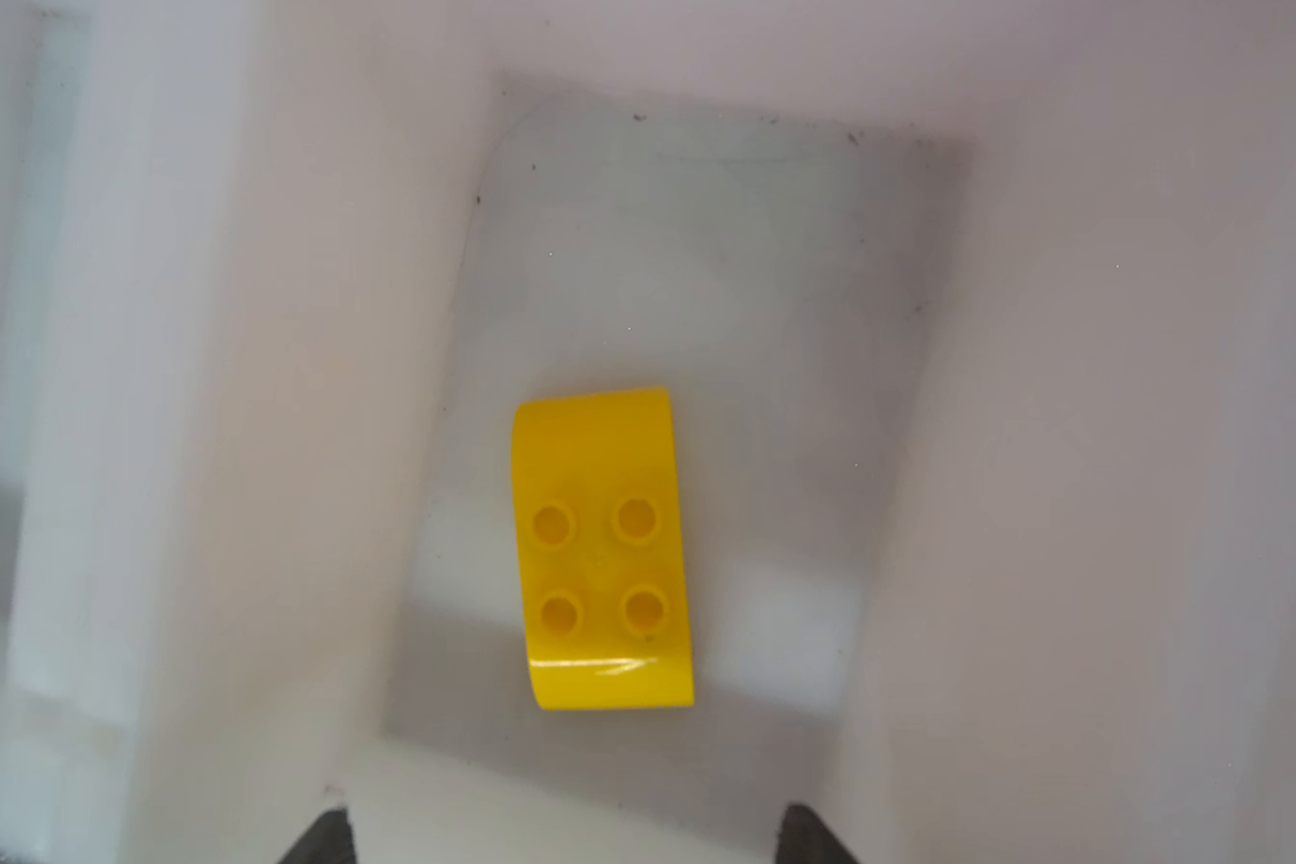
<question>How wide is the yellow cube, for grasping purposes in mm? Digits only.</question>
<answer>31</answer>
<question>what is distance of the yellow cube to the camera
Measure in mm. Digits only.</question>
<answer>126</answer>
